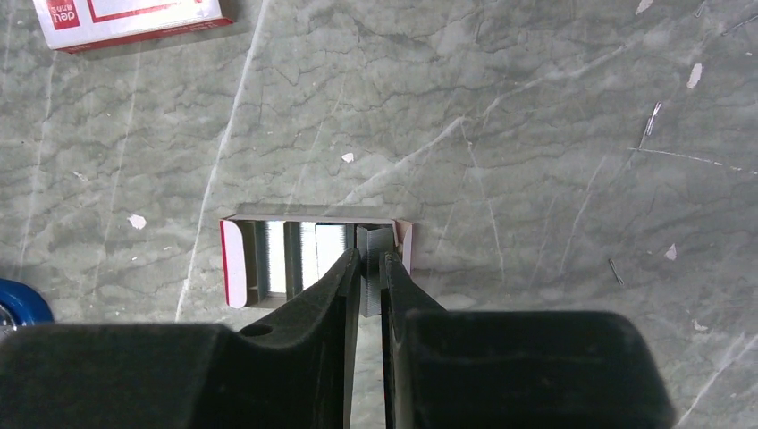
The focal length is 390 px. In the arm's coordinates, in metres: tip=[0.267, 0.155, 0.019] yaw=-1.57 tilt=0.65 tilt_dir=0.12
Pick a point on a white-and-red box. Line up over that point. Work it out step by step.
White-and-red box: pixel (85, 24)
Where the gripper would land: (373, 254)
Error right in the picture ≈ -0.103 m
Error up in the picture ≈ 0.087 m
Picture right, in the arm's axes = (cos(yaw), sin(yaw)) = (cos(-1.57), sin(-1.57)) = (0.001, -1.000)
Picture up, in the arm's axes = (-sin(yaw), cos(yaw)) = (1.000, 0.001)
Move = error right × picture right + error up × picture up = -0.103 × (0.001, -1.000) + 0.087 × (1.000, 0.001) = (0.087, 0.103) m
Goal = tip + move = (0.267, 0.155) + (0.087, 0.103) = (0.354, 0.258) m
Distance to move = √(0.087² + 0.103²) = 0.135 m
Lined up already (within 0.02 m)? 0.135 ≥ 0.02, so no
